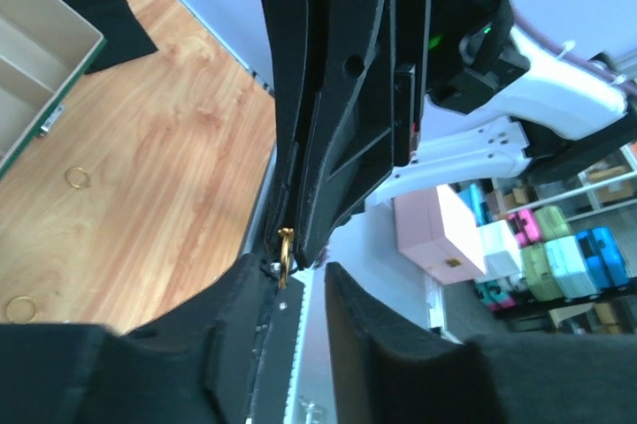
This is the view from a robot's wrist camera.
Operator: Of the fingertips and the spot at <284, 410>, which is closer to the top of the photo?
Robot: the fingertips
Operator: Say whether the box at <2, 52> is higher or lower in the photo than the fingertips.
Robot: higher
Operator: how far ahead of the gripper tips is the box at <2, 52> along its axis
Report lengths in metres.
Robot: ~0.251 metres
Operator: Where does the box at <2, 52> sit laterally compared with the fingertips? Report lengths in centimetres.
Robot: 27.0 centimetres left
